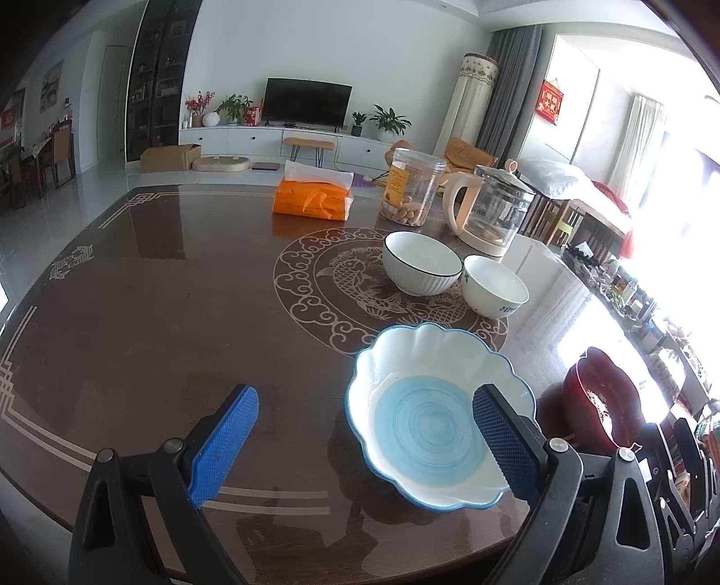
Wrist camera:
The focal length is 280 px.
- pixel (283,339) range from camera (inches): 11.0
- lens-to-pixel (509,495) distance (inches): 7.6
- pixel (257,95) depth (from camera) (inches): 80.1
- pixel (439,125) camera depth (inches): 97.7
- distance from camera to pixel (448,123) (inches): 90.9
